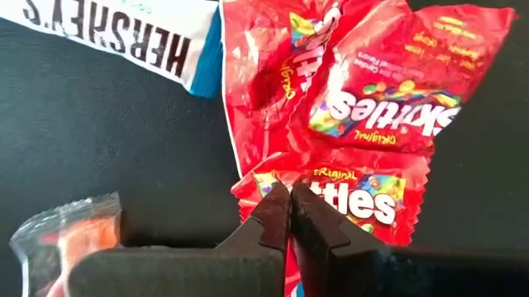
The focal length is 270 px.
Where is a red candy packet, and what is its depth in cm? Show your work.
Position in the image: (363, 202)
Endpoints: (245, 175), (421, 202)
Size in pixels = √((421 - 245)² + (202 - 175)²) = 178 px
True size ≈ 7.5 cm
Distance = focal length × true size / size in pixels = 270 × 7.5 / 178 = 11.4 cm
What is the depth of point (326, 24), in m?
0.093
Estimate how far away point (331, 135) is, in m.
0.106
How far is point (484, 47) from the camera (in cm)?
9.6
